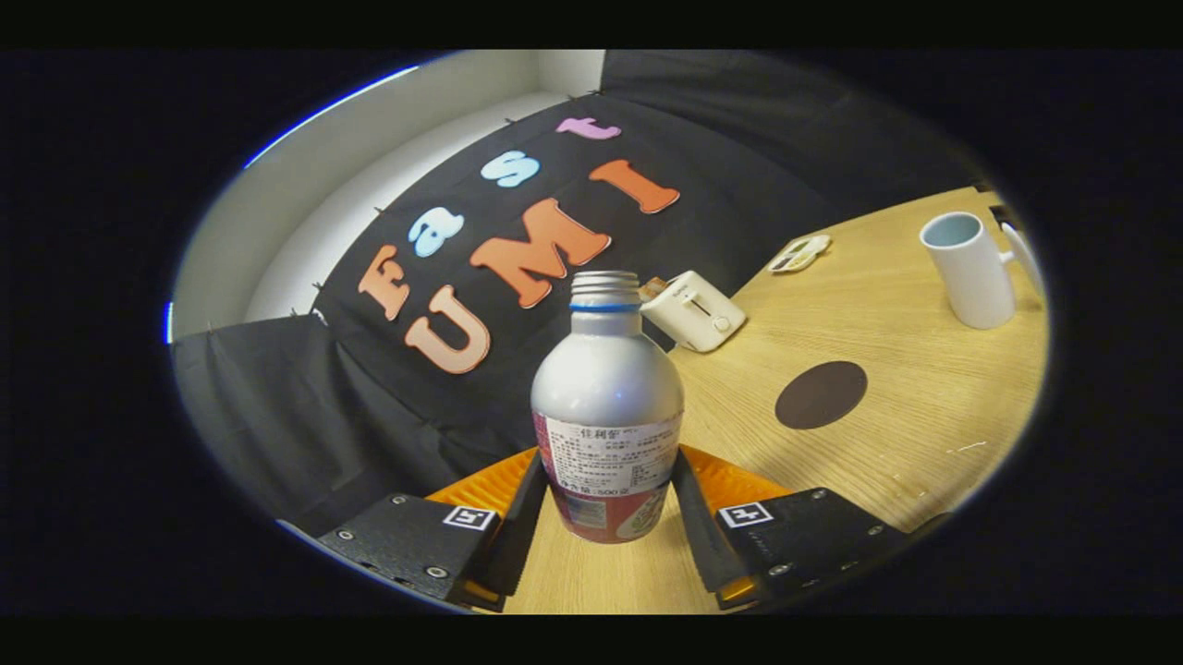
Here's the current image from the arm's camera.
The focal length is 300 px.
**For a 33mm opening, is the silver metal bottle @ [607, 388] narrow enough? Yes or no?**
no

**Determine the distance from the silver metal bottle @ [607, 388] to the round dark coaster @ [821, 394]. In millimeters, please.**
256mm

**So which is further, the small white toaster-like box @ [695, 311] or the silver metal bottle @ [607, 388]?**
the small white toaster-like box

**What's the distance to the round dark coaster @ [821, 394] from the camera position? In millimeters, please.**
234mm

